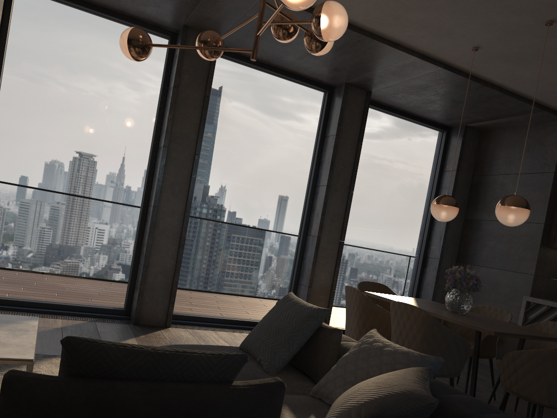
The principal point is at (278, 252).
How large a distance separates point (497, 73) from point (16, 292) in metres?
5.11

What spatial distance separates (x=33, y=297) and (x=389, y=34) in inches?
163

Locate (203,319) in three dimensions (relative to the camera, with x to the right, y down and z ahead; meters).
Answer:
(-0.85, 0.74, 5.39)

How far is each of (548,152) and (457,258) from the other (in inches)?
68.6

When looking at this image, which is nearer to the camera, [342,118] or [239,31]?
[239,31]

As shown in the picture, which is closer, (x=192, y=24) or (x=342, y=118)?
(x=192, y=24)

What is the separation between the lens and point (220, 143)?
209 inches

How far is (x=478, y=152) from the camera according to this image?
651cm

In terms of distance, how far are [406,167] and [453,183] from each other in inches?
26.3

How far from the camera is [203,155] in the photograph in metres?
5.23

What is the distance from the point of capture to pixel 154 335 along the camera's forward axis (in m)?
4.55

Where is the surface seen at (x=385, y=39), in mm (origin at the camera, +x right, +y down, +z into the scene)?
(971, -1929, 4340)

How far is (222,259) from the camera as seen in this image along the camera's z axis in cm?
545

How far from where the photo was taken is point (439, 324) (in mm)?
3144

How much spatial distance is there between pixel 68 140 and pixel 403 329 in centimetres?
358

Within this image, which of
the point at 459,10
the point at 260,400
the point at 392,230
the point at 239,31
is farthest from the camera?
the point at 392,230

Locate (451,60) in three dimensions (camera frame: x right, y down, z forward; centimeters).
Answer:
(164, -182, 456)

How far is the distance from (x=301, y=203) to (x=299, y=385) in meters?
3.44

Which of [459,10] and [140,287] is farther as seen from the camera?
[140,287]

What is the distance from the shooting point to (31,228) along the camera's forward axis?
461 centimetres

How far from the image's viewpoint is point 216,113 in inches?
207

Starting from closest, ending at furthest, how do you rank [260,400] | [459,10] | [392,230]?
1. [260,400]
2. [459,10]
3. [392,230]

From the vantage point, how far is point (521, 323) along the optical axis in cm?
546
